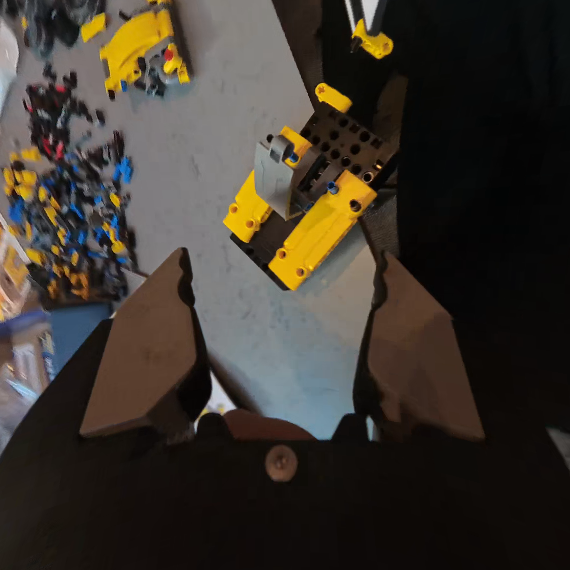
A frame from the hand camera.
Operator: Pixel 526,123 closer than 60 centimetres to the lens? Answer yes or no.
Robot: yes
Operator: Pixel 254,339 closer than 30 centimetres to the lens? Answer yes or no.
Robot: yes
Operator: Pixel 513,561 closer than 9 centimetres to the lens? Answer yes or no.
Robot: yes
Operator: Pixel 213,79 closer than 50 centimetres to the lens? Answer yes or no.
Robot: yes
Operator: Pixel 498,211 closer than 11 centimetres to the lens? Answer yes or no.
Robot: no
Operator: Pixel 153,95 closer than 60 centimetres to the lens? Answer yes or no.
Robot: yes
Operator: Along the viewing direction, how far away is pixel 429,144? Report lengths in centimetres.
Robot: about 26.4 centimetres
